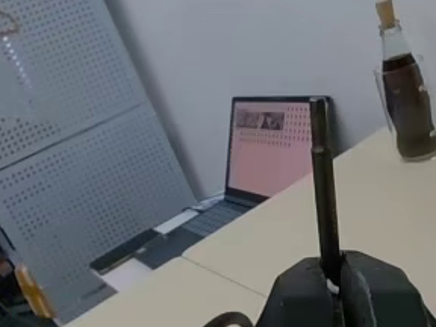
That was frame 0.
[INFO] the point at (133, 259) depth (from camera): 113.9 centimeters
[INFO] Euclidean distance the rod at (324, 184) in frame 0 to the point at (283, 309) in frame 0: 3.2 centimeters
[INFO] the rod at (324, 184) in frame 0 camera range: 10.0 centimeters
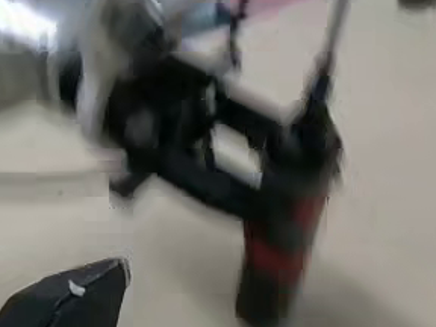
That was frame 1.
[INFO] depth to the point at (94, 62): 25.1 centimeters
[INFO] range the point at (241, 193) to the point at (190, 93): 5.3 centimeters
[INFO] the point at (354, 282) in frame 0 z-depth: 8.2 centimeters
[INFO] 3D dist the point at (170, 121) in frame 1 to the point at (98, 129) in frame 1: 3.0 centimeters
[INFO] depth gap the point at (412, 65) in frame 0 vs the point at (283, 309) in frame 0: 62.2 centimeters
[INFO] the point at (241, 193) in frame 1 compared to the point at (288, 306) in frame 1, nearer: The point at (241, 193) in frame 1
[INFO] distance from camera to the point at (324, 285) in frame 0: 8.0 centimeters
